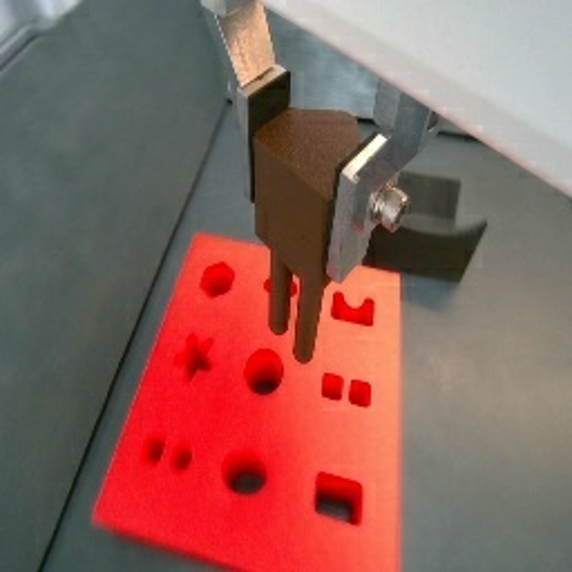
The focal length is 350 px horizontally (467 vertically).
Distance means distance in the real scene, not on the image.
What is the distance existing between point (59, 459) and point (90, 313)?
10.4 cm

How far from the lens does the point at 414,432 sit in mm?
339

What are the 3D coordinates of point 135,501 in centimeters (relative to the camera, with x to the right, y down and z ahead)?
(-11.1, 12.3, 26.7)

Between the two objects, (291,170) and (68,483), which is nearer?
(291,170)

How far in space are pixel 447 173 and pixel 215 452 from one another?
0.441 metres

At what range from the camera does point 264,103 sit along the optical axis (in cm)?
13.1

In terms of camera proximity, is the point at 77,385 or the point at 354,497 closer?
the point at 354,497

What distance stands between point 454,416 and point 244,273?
238 millimetres

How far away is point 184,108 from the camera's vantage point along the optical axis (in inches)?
19.74

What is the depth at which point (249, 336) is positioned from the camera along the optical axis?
0.334 meters

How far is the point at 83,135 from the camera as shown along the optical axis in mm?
369

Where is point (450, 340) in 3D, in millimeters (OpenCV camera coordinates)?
(189, 43, 385)

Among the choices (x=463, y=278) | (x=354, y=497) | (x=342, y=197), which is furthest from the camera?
(x=463, y=278)

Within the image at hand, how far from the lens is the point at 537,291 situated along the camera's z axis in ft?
1.357

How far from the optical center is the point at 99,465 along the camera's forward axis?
12.88 inches

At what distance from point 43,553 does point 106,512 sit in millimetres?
78

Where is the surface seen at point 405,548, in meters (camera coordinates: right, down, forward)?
(0.107, 0.165, 0.293)

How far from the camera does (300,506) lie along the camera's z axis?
26.5 cm

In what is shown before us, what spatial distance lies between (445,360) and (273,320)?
26.0cm

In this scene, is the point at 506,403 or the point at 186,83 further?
the point at 186,83

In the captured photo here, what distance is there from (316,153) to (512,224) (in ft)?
1.480

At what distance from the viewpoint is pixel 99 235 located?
1.219 ft

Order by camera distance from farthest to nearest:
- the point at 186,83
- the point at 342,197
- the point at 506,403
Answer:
the point at 186,83, the point at 506,403, the point at 342,197
